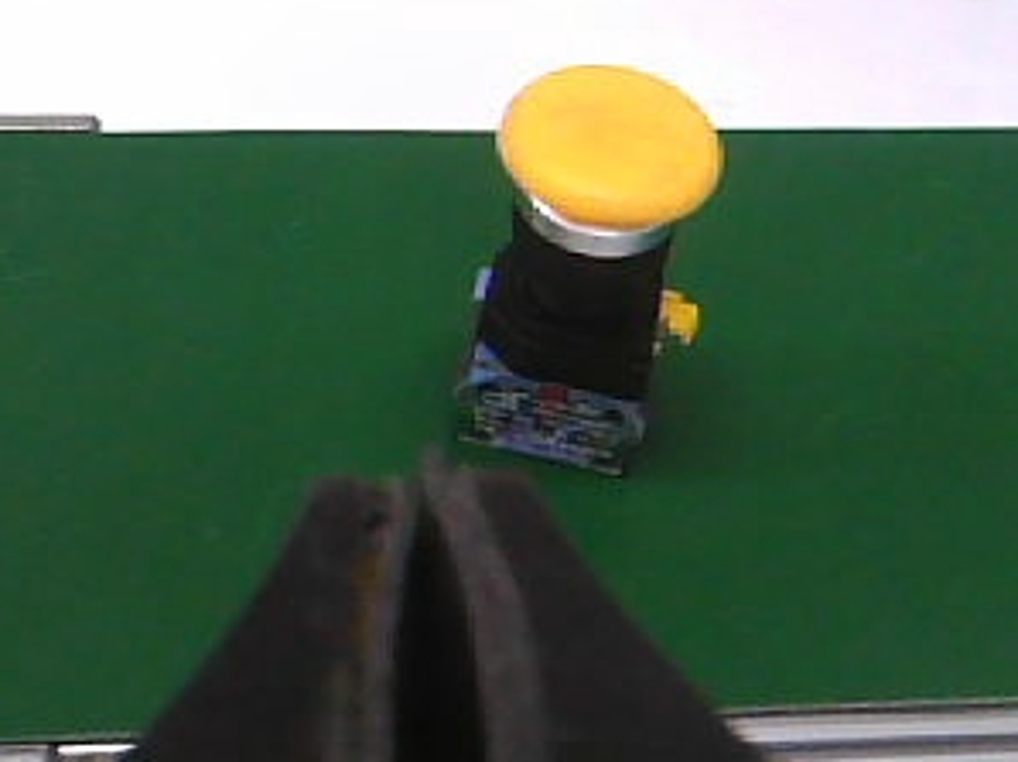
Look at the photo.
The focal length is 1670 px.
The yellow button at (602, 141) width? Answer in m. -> Roughly 0.037 meters
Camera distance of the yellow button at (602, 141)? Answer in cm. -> Roughly 28.4 centimeters
